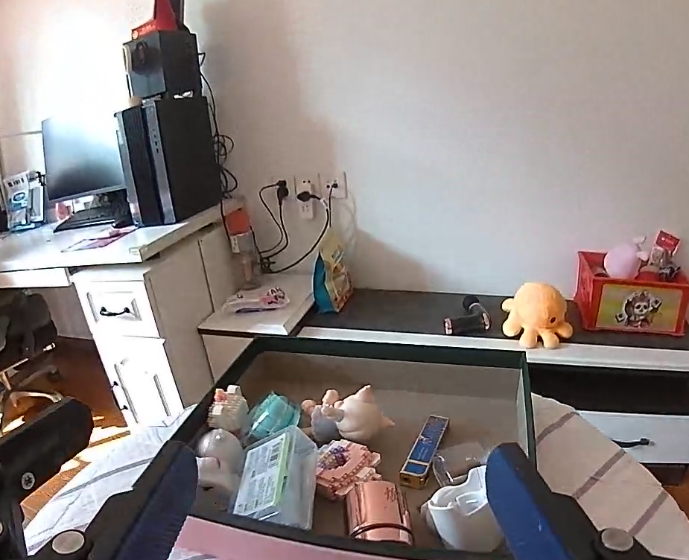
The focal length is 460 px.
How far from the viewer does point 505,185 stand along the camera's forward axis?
1280mm

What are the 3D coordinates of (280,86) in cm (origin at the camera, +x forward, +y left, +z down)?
(135.8, 19.9, -61.6)

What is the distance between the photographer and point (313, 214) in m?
1.462

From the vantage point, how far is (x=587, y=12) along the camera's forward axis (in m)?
1.022

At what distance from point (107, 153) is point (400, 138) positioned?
39.44 inches

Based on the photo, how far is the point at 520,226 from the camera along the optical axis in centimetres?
130.7

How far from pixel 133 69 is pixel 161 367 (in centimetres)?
87.4

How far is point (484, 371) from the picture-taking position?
42.2 centimetres

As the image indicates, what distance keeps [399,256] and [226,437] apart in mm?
1157

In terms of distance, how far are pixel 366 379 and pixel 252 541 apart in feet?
0.752

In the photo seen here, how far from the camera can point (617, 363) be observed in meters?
0.975

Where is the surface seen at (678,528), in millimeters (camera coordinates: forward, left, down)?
(242, -258, 180)

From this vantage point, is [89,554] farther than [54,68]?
No

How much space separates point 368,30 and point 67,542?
1416 mm

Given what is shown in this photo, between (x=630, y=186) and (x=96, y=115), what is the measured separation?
5.779ft

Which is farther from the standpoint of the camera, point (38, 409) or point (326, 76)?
point (38, 409)

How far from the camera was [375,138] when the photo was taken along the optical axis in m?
1.342

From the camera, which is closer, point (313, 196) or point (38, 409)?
point (313, 196)

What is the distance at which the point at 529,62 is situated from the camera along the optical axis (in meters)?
1.132

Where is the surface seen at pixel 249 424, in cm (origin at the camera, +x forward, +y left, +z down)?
(37.1, 8.1, 12.2)

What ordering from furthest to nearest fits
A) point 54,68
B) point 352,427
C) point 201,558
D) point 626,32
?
1. point 54,68
2. point 626,32
3. point 352,427
4. point 201,558

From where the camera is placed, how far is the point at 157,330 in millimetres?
1133

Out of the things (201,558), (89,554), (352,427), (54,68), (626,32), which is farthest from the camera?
(54,68)
